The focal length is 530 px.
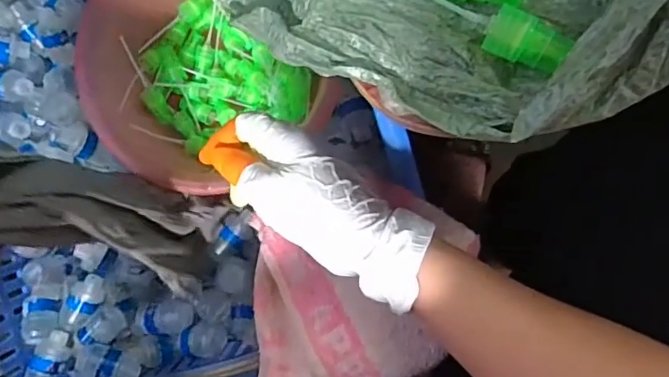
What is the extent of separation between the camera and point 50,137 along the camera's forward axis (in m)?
0.564

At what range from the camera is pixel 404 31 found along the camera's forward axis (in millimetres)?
213

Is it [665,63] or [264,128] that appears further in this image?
[264,128]

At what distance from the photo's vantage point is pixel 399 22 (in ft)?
0.699

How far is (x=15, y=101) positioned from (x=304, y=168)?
38.3cm

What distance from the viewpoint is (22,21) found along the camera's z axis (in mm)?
533

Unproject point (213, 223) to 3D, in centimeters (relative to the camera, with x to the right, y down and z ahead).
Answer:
(-11.2, 3.3, 49.8)

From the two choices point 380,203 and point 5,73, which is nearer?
point 380,203

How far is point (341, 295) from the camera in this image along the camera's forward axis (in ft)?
1.285

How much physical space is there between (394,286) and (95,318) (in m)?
0.354

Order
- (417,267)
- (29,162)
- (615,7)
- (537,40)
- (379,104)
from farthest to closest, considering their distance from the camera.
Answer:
(29,162) → (417,267) → (379,104) → (537,40) → (615,7)

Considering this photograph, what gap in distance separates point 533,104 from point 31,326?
52.4cm

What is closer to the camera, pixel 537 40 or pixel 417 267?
pixel 537 40

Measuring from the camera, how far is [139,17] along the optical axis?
1.660 ft

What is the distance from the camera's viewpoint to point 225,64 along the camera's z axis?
0.523 m

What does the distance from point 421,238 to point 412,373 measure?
13.9 centimetres

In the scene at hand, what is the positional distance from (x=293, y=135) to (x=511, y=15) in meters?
0.160

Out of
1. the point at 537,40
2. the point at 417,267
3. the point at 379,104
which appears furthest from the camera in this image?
the point at 417,267

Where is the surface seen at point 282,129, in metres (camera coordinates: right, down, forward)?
(-0.032, -0.036, 0.328)

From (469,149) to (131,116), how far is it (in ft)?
1.316

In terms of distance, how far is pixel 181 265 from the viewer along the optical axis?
0.502 m

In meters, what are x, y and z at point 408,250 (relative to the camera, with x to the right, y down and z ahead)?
(0.041, 0.035, 0.298)

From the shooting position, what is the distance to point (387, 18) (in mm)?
216
